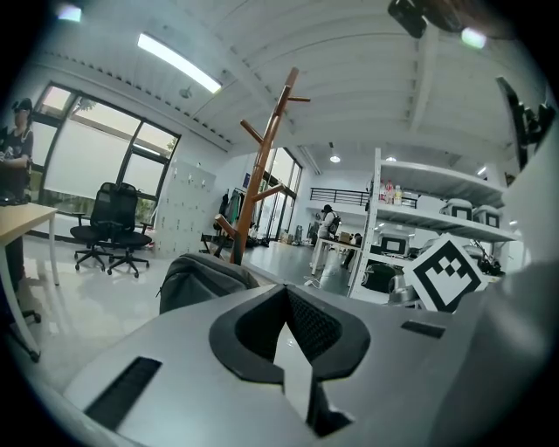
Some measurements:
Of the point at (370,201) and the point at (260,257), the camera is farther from the point at (260,257).
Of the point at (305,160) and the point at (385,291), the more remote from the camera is the point at (305,160).
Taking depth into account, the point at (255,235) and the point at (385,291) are three hundred ninety-seven centimetres apart.
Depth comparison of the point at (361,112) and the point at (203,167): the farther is the point at (203,167).
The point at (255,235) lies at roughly four hundred forty-eight centimetres from the camera.
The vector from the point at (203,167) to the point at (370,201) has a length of three hundred forty-six centimetres.
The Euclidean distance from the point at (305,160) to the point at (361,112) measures four hundred eighty-one centimetres.
